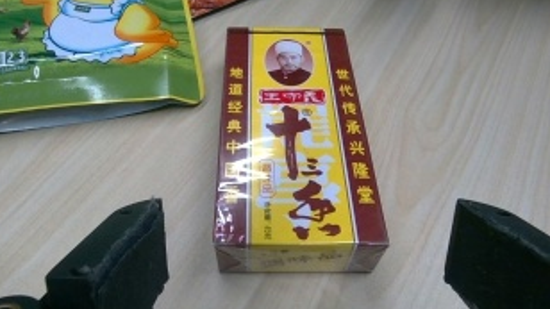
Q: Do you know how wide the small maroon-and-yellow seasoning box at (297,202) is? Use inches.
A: 2
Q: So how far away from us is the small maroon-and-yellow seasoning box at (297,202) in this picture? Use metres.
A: 0.14
